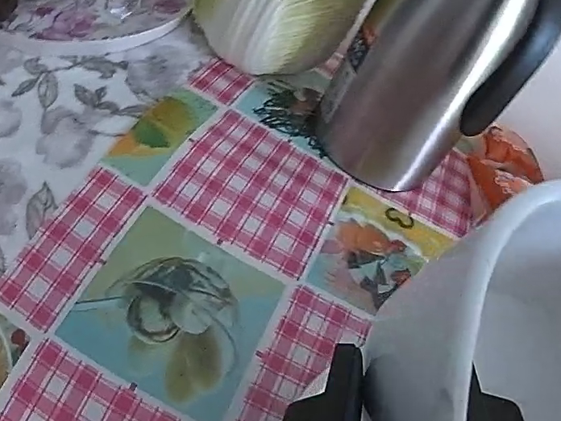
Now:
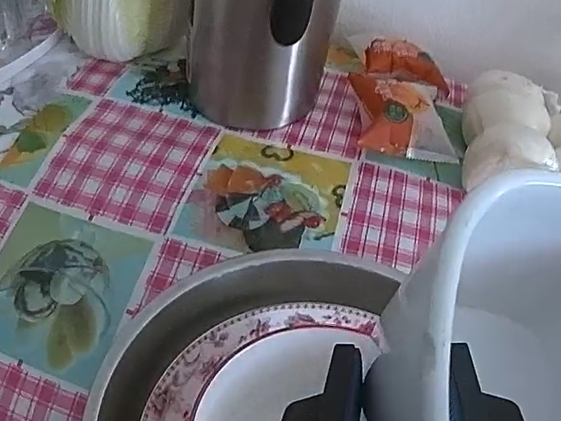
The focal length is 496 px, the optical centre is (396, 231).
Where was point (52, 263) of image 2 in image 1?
[174, 282]
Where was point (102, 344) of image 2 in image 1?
[228, 385]
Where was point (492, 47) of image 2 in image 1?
out of view
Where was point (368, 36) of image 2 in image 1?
hidden
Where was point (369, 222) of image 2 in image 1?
hidden
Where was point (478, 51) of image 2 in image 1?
out of view
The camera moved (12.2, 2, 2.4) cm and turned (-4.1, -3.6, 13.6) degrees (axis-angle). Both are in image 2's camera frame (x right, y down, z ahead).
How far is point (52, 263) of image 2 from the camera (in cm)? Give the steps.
Same point in image 1: (174, 282)
Lens distortion: too large to triangulate
Depth ≈ 28.0 cm
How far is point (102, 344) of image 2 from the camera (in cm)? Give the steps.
Same point in image 1: (228, 385)
Lens distortion: too large to triangulate
Depth ≈ 26.3 cm
